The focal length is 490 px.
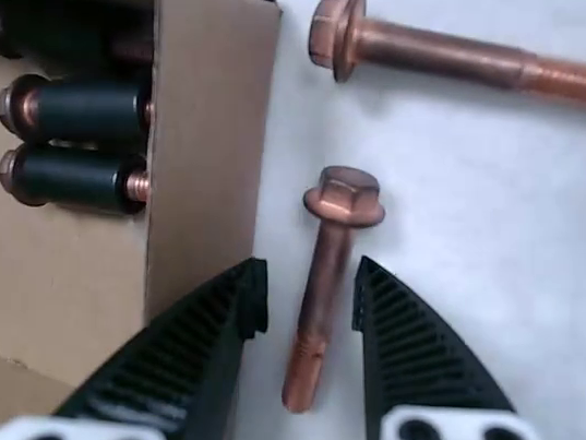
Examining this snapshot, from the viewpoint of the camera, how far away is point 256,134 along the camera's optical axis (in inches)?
5.45

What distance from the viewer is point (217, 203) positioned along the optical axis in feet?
0.41

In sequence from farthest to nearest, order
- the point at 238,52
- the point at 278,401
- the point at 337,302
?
the point at 278,401, the point at 337,302, the point at 238,52

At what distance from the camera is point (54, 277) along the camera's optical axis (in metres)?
0.19

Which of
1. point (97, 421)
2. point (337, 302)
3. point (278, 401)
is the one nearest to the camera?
point (97, 421)

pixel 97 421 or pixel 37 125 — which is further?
pixel 37 125

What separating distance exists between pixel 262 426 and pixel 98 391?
94 millimetres

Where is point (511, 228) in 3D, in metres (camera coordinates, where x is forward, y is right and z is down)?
(0.126, 0.055, 0.002)

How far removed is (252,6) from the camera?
0.387 ft

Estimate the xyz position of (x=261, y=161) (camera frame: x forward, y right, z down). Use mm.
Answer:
(147, -9, -18)

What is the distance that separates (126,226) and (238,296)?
72mm

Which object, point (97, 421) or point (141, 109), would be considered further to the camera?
point (141, 109)

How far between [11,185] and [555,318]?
0.16m

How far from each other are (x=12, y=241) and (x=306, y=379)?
0.13m

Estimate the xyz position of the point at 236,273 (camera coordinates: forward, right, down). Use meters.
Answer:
(0.124, -0.014, 0.013)

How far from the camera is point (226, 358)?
0.345 feet

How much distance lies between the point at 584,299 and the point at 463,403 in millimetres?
59

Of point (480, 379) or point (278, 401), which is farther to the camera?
point (278, 401)

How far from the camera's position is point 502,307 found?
0.13 metres

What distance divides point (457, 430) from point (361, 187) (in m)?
0.06

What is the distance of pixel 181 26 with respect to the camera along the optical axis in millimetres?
95

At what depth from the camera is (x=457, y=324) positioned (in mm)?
137

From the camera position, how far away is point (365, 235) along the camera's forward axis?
0.14 meters
